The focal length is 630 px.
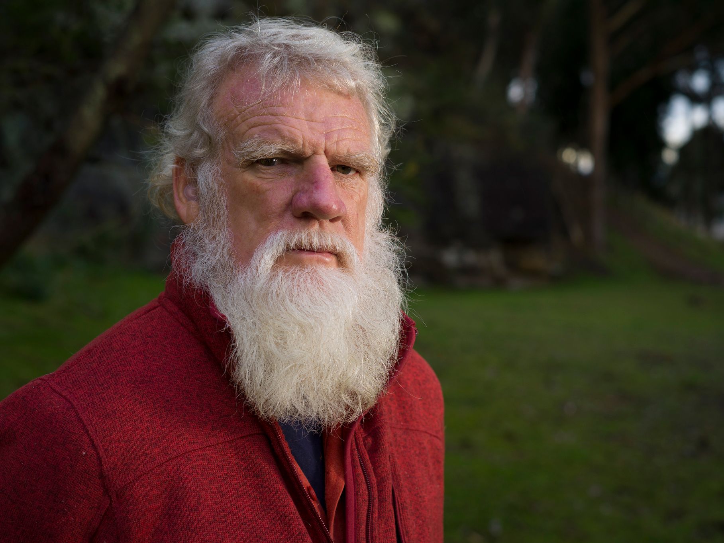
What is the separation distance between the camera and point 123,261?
420 inches

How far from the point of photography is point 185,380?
57.0 inches

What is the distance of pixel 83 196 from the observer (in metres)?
10.3

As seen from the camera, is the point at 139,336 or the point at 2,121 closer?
the point at 139,336

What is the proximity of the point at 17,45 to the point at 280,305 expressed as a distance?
10.7 ft

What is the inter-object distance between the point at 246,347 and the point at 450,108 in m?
10.1

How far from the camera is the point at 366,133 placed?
1.74 metres

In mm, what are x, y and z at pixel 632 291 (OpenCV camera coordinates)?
(6737, 487, 15460)

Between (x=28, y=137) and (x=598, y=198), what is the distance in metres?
16.1

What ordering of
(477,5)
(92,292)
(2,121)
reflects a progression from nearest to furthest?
(2,121) < (92,292) < (477,5)

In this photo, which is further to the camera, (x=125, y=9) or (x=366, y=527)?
(x=125, y=9)

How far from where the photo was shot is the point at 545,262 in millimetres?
16084

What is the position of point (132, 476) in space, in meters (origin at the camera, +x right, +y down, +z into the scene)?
(-0.47, 0.42, 1.28)

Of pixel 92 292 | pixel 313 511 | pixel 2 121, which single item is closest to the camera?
pixel 313 511

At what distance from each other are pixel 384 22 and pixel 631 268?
14.5 m

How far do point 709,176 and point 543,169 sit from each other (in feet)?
65.8

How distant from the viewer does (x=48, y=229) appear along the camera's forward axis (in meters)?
7.88

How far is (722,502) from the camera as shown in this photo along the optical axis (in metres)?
4.67

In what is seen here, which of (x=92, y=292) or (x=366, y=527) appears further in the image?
(x=92, y=292)

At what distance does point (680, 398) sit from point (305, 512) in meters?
6.74

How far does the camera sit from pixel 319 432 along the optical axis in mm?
1632

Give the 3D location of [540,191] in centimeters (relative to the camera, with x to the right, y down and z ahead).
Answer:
(465, -207, 1615)

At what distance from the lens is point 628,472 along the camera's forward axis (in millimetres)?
5196
